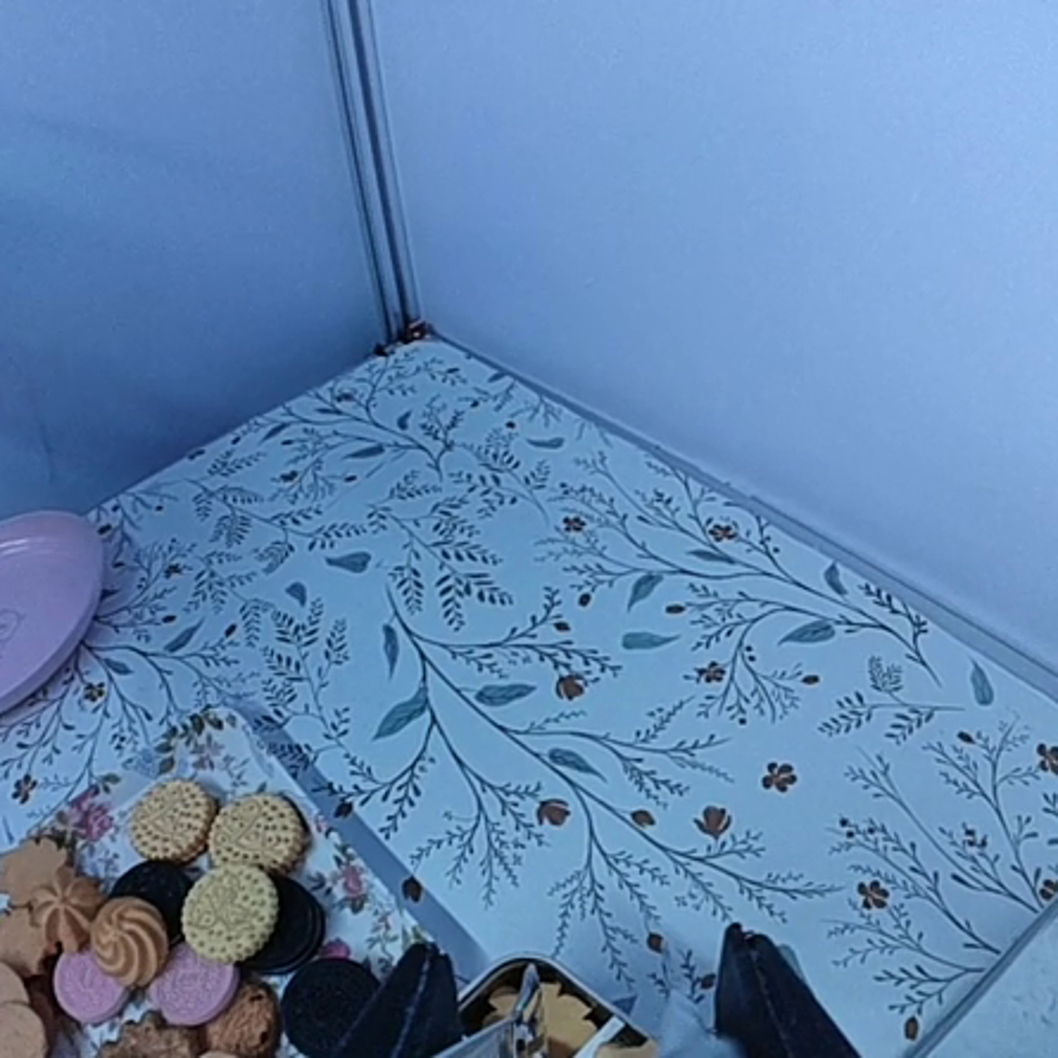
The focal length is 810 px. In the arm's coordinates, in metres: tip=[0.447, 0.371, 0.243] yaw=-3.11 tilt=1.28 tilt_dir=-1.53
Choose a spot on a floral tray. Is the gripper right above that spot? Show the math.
Floral tray: pixel (212, 752)
Where the gripper would land: below the picture
Offset right in the picture ≈ -0.207 m
Offset up in the picture ≈ 0.193 m
Picture right, in the arm's axes = (cos(yaw), sin(yaw)) = (cos(-3.11), sin(-3.11)) = (-1.000, -0.032)
Picture up, in the arm's axes = (-sin(yaw), cos(yaw)) = (0.032, -1.000)
Move = offset right × picture right + offset up × picture up = -0.207 × (-1.000, -0.032) + 0.193 × (0.032, -1.000) = (0.213, -0.186) m
Goal = tip + move = (0.447, 0.371) + (0.213, -0.186) = (0.660, 0.185) m
Distance to move = √(0.213² + (-0.186)²) = 0.283 m
Lined up (within 0.02 m)? 0.283 ≥ 0.02, so no
